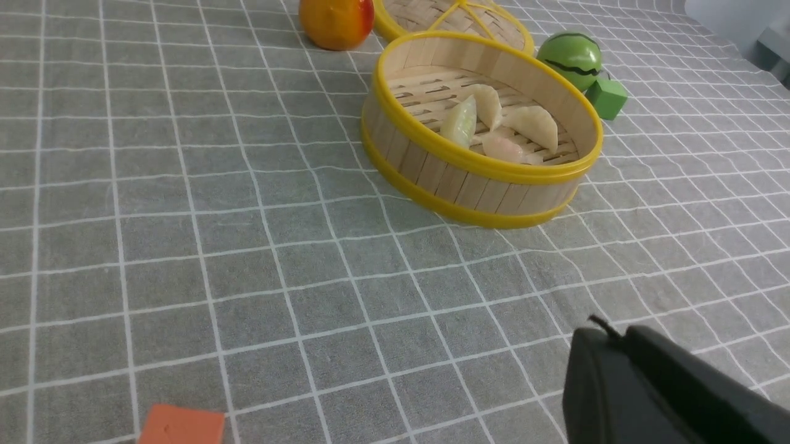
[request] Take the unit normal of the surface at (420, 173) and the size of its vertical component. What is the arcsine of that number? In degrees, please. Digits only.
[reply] 6
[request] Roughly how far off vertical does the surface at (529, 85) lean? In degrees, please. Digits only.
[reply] 16
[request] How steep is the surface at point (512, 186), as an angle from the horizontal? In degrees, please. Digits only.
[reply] 89
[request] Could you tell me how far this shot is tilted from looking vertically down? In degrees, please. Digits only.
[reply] 49
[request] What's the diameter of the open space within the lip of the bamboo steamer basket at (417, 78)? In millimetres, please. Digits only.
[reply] 208
